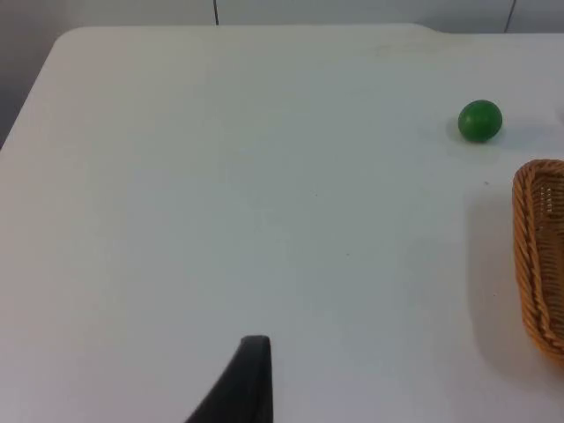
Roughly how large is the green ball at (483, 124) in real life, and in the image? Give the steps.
Actual size ≈ 4.6 cm
Endpoints: (465, 106), (495, 136)
Apparent size = sqrt((495 - 465)^2 + (136 - 106)^2) = 42 px
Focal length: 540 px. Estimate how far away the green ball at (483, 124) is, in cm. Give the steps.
Distance from the camera = focal length * actual size / apparent size = 540 * 4.6 / 42 = 59.1 cm
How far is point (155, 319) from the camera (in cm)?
45.2
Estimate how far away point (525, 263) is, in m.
0.434
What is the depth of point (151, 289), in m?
0.472
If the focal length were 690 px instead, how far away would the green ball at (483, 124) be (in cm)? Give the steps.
Distance from the camera = focal length * actual size / apparent size = 690 * 4.6 / 42 = 75.6 cm
